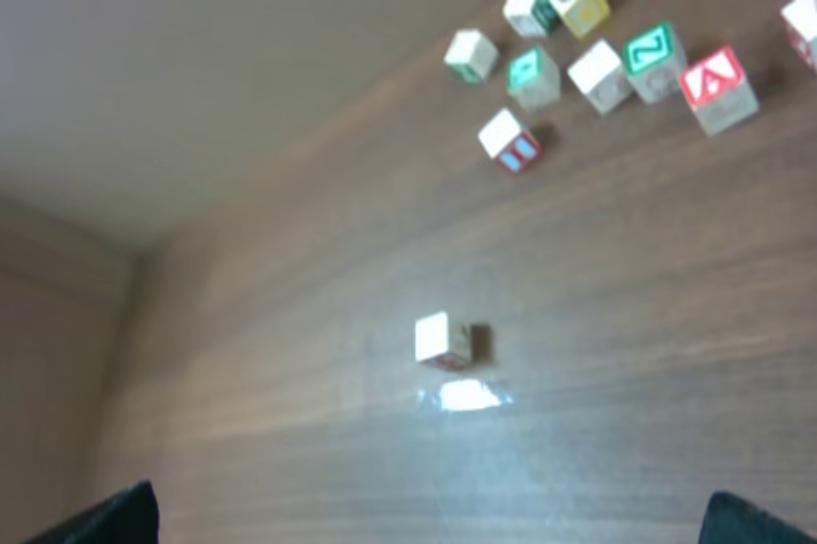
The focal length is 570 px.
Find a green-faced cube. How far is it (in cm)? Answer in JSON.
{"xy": [652, 51], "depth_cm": 35.5}
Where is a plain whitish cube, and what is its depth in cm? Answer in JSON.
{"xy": [595, 72], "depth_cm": 38.3}
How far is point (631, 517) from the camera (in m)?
0.30
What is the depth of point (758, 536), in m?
0.08
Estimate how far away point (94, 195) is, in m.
0.87
